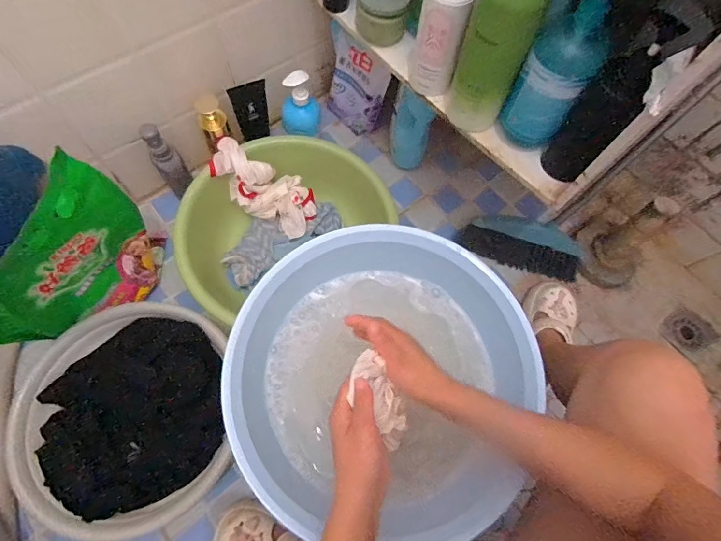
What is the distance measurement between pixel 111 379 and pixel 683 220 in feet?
4.127

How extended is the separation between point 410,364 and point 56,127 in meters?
0.716

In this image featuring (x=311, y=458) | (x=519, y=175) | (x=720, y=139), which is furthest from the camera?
(x=720, y=139)

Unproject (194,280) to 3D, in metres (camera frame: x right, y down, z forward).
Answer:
(-0.300, 0.019, 0.680)

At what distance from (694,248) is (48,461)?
1.383m

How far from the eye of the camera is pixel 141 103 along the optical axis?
68.8 cm

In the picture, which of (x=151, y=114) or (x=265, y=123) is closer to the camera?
(x=151, y=114)

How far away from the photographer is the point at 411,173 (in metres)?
0.937

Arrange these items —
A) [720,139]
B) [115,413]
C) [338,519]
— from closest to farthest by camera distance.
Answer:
1. [338,519]
2. [115,413]
3. [720,139]

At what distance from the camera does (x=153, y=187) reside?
0.848 metres

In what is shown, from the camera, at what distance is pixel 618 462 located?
1.069 ft

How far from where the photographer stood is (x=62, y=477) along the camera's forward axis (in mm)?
595

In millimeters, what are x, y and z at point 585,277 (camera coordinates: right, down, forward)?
(537, 16, 898)

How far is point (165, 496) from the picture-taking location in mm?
614

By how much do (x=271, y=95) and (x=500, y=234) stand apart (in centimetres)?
63.6

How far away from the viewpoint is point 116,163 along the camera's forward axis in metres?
0.758

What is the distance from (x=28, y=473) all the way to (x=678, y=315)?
4.386 ft

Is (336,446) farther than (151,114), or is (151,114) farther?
(151,114)

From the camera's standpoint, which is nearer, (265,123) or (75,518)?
(75,518)

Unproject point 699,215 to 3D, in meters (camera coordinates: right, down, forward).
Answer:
(0.770, -0.125, 0.857)

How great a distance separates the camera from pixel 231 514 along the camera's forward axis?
0.624 meters

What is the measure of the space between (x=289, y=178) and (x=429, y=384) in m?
0.567

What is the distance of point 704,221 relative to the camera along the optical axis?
858 millimetres
